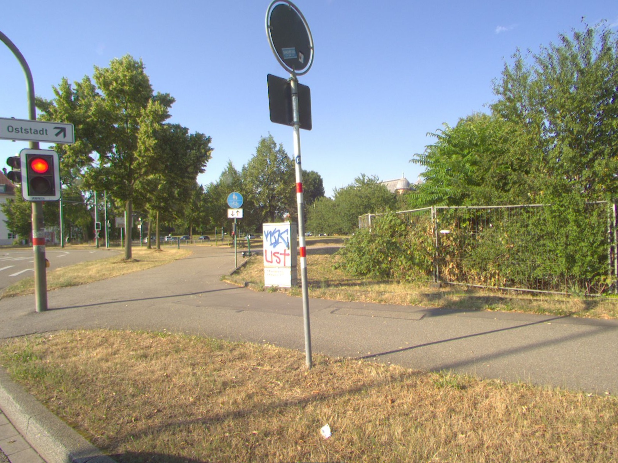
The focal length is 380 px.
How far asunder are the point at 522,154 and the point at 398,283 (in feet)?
13.5

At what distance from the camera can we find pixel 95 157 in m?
18.1

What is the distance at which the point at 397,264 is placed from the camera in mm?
11092

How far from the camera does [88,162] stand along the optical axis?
16.7 meters

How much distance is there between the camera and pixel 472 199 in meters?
10.7

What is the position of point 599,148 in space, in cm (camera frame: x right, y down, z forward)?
(564, -154, 734)

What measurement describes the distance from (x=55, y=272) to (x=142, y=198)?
7822 millimetres

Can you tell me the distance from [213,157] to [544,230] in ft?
46.9

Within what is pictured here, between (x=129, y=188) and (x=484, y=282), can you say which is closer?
(x=484, y=282)

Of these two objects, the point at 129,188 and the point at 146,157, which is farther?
the point at 129,188

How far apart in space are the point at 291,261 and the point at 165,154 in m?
11.7

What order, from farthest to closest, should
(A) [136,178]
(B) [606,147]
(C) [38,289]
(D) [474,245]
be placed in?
(A) [136,178], (C) [38,289], (D) [474,245], (B) [606,147]

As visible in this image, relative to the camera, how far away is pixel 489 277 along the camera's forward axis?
340 inches

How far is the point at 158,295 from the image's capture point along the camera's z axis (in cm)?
912

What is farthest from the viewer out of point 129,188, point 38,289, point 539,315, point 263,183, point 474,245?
point 263,183

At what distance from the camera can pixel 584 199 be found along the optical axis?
7.18 m

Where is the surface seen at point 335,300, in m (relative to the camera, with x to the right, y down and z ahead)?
(0.54, 1.34, 7.59)

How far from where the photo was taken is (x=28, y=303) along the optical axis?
8627 millimetres

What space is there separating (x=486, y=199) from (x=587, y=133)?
2.22m

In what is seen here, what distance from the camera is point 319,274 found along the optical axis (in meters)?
12.5

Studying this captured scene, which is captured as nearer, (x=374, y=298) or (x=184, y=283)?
(x=374, y=298)

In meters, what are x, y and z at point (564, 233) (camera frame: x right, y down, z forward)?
(5.11, 0.04, 7.55)

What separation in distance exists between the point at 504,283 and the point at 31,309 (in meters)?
10.3
